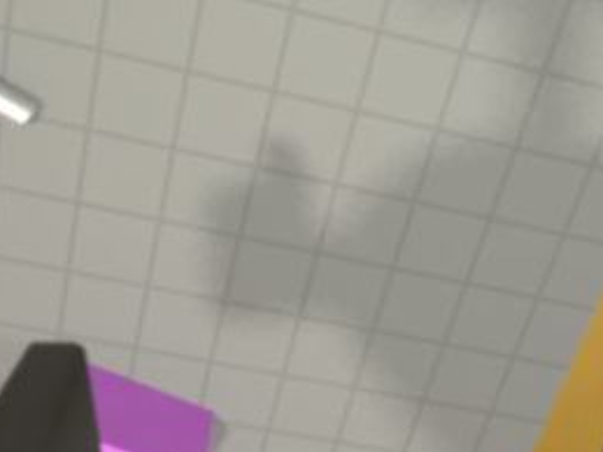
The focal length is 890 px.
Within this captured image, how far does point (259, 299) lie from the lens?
0.233 metres

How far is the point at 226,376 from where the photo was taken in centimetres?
24.6

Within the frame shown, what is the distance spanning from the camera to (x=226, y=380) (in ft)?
0.808

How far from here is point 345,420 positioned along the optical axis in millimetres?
252

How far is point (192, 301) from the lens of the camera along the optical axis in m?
0.234

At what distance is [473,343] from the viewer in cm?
23.8

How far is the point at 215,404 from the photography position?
9.86 inches

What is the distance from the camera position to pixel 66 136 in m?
0.212

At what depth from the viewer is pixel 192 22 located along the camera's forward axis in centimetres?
19.8
